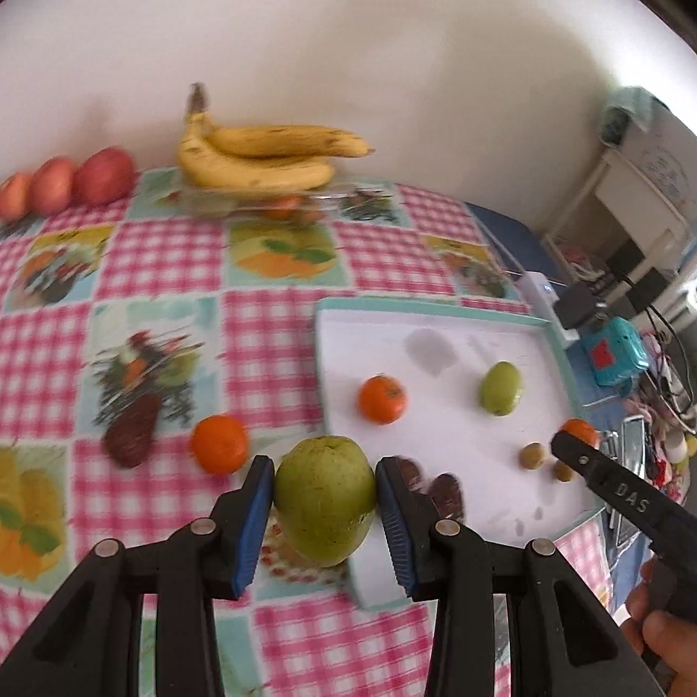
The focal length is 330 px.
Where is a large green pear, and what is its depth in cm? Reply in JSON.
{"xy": [325, 510], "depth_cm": 10.4}
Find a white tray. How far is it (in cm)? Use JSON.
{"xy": [428, 317], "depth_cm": 29.0}
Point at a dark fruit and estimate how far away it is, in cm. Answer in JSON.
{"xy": [133, 437], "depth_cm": 18.0}
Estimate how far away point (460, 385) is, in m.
0.280
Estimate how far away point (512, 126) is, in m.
0.342
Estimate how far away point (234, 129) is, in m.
0.257
